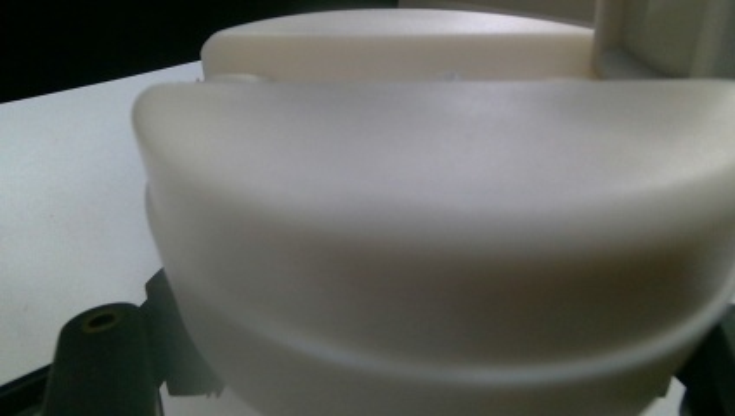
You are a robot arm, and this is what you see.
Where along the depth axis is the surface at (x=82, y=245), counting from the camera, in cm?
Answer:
About 18.8 centimeters from the camera.
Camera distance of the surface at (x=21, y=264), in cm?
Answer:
Somewhere near 17.6 centimeters.
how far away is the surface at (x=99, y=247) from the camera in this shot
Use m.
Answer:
Roughly 0.186 meters from the viewpoint.
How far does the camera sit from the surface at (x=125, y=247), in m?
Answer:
Approximately 0.187 meters.
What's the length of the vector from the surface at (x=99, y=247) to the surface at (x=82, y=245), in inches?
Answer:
Close to 0.4 inches.
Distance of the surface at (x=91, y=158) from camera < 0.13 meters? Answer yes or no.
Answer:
no
